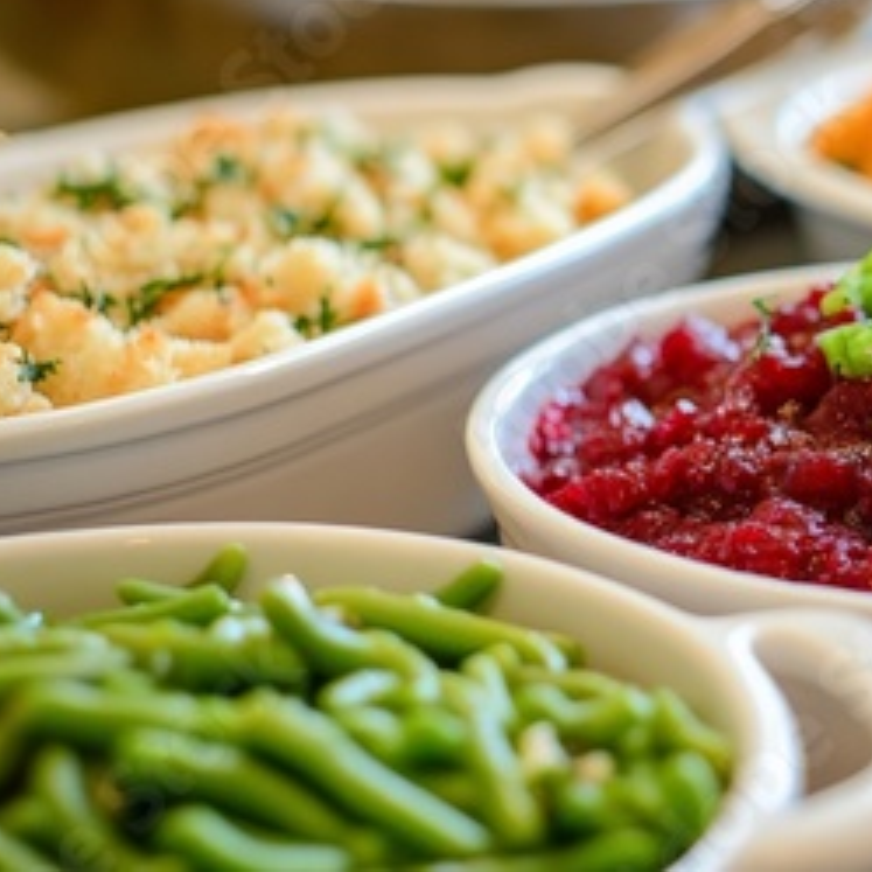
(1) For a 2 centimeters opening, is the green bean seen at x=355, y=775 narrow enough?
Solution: yep
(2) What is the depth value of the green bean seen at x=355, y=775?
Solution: around 56.7 centimeters
